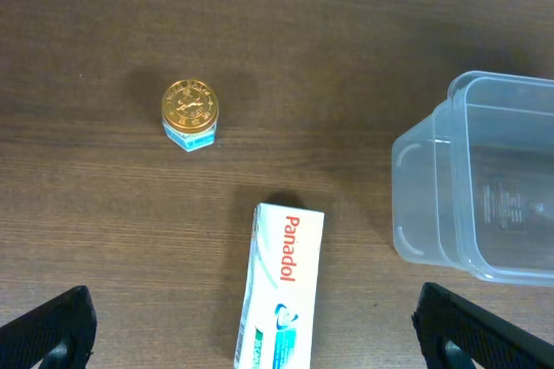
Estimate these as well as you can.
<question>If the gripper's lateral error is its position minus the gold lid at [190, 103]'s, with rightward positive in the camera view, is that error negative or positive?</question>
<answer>positive</answer>
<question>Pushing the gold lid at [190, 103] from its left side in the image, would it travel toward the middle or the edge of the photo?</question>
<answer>the middle</answer>
